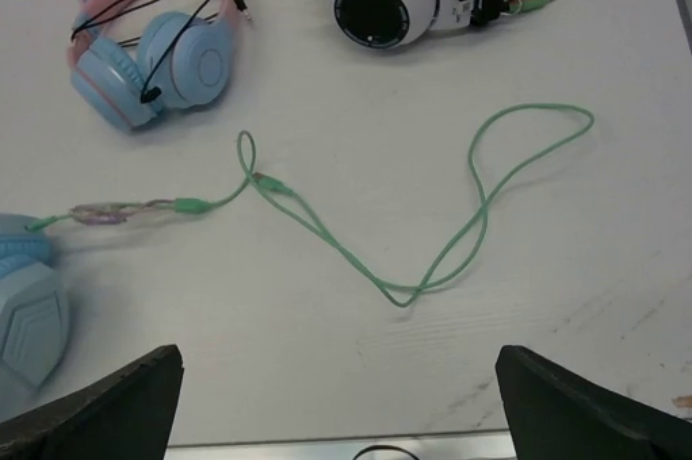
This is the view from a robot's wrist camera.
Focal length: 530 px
- To get the headphones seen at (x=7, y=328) centred in the shot as soon as possible, should the camera turn left or right?
- left
- If horizontal pixel positions are counted from the image's right edge, is the blue ear cup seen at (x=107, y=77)'s value smaller or larger than the gripper's?
- larger
- Would the blue ear cup have a bigger row number than the headphones in an image array where row 0 is the top?
- no
- Suppose a robot must pull the headphones, not push it, so it lines up with the image centre. Which side of the headphones should the gripper hold, right or left?
- right
- Would the NumPy slice img[:, :img.shape[1] // 2] include the blue ear cup?
- yes
